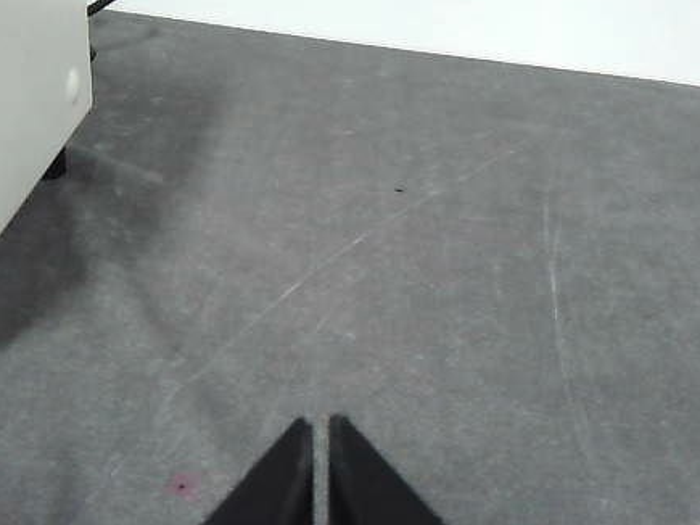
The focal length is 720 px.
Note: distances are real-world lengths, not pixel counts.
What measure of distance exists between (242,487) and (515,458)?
207mm

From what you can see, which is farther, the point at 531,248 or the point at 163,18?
the point at 163,18

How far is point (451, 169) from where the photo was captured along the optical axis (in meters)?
0.488

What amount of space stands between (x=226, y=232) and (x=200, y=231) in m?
0.014

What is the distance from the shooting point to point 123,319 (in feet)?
1.023

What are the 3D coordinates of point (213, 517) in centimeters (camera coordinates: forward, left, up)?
(8.6, 1.6, -3.0)

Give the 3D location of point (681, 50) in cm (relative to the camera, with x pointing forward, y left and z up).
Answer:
(68.9, -30.5, 19.6)

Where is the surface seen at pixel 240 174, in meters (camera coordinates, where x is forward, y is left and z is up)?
(0.440, 0.067, 0.054)

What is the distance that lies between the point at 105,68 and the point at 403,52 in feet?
0.925

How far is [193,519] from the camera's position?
9.28 inches

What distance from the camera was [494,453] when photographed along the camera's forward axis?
0.281 meters

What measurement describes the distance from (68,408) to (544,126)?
17.17 inches

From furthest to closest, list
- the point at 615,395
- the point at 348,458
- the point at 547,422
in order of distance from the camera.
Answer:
the point at 615,395 → the point at 547,422 → the point at 348,458

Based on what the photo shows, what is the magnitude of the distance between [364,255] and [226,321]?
0.310 ft

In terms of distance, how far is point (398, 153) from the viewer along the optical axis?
0.498 meters

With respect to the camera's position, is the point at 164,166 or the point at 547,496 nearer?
the point at 547,496

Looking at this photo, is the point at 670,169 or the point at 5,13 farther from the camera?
the point at 670,169

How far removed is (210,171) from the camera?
437 millimetres

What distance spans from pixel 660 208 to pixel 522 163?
0.093 metres

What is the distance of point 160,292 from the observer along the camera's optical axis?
33.2 centimetres

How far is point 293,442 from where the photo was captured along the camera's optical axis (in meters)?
0.109

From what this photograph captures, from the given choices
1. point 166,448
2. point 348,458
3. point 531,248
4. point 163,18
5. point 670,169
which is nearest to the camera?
point 348,458

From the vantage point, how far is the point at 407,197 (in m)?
0.447
